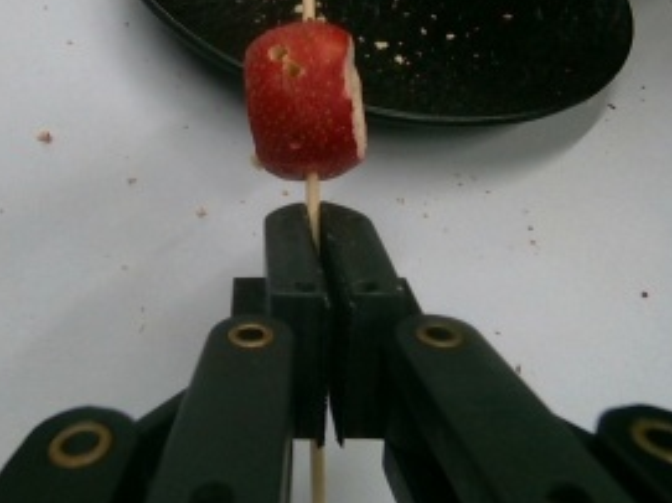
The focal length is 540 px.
the red fruit chunk at (298, 70) width, estimated (mm):
18
deeper object, the black plate vs the red fruit chunk at (298, 70):
black plate
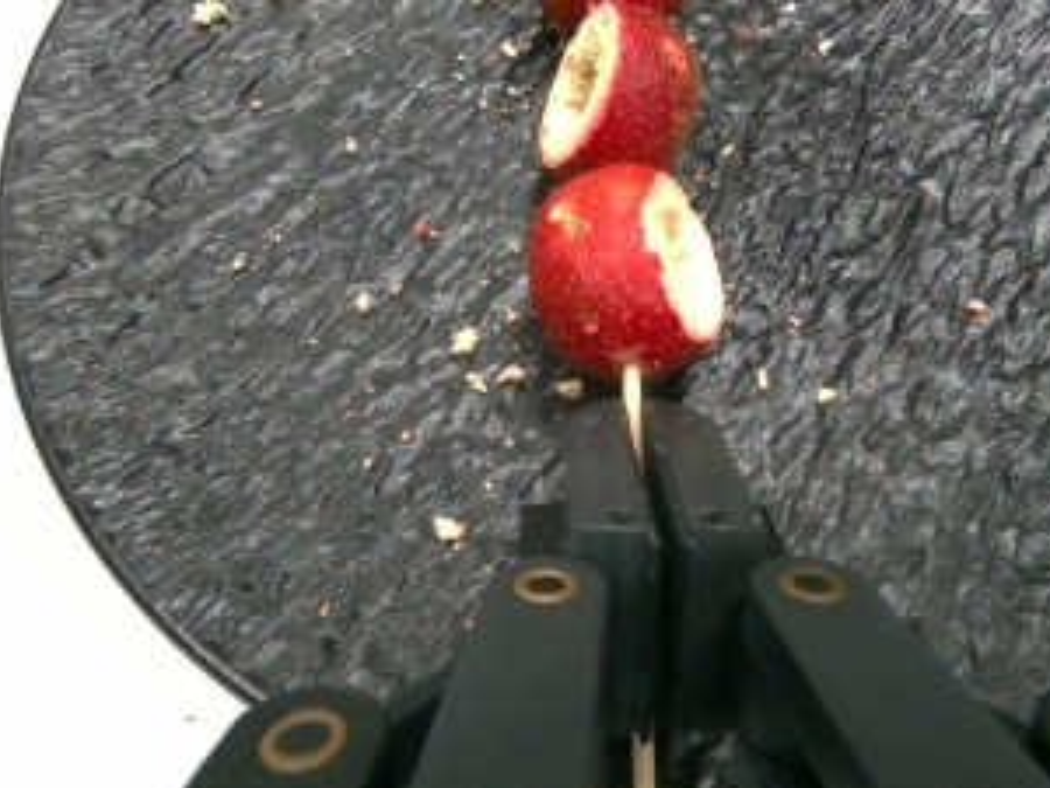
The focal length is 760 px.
the red hollowed fruit at (624, 274) width, estimated (mm):
23
deeper object, the dark round plate vs the red hollowed fruit at (624, 274):
dark round plate
